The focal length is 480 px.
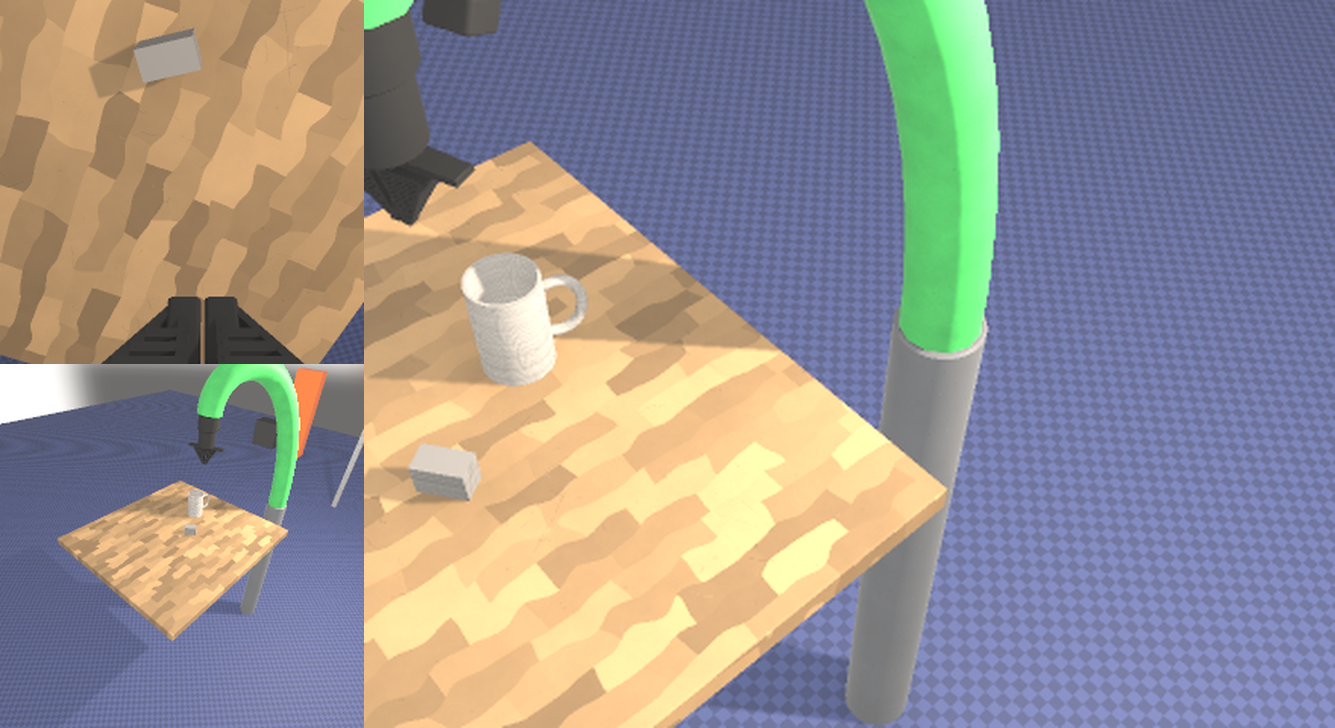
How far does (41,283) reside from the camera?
0.512m

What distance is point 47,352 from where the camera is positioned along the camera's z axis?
0.558 meters

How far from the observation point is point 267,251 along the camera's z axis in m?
0.477

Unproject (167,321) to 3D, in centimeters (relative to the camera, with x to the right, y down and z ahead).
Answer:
(-0.3, 3.1, 11.0)

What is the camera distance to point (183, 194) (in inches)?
17.79

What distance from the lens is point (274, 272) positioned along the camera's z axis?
48.8 centimetres

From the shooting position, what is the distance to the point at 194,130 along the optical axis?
42.0 cm

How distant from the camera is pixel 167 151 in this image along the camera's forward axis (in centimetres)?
43.2

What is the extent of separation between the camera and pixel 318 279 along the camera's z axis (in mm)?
490

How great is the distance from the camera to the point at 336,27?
1.216 ft
